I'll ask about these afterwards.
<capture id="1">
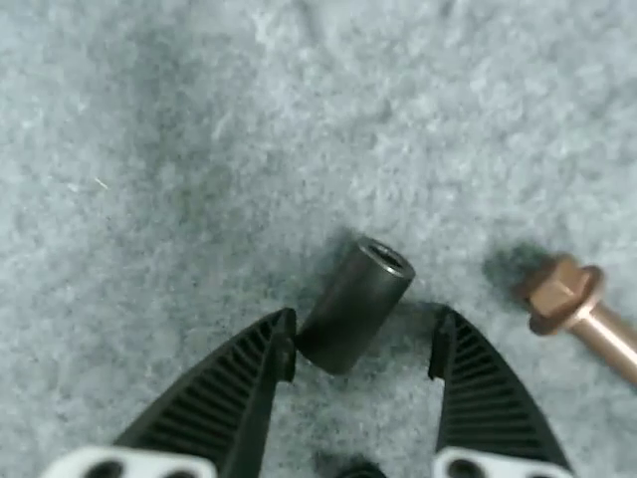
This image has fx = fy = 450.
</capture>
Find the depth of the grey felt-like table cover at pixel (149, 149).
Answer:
0.142 m
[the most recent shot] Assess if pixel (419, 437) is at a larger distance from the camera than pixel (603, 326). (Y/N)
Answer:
Y
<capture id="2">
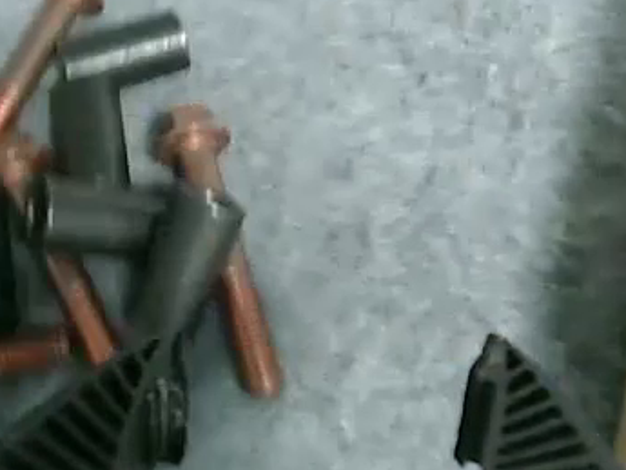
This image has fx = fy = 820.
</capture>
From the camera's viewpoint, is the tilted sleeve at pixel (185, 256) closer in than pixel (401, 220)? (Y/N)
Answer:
Y
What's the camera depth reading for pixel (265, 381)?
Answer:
0.191 m
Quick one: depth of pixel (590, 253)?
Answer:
0.217 m
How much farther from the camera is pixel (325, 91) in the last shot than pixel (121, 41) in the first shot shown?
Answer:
0.092 m
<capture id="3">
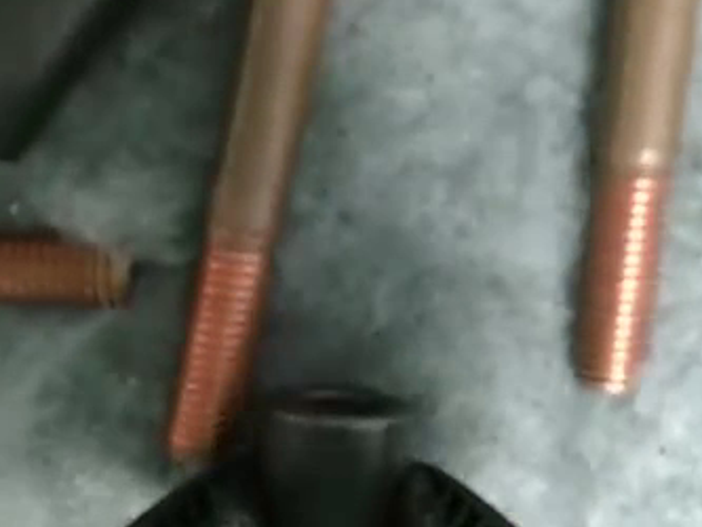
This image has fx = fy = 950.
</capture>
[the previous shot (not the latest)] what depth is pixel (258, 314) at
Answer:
0.196 m
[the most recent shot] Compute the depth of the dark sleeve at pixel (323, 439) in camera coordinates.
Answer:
0.104 m
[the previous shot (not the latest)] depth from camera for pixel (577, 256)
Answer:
0.216 m
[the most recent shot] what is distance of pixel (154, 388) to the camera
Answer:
0.122 m
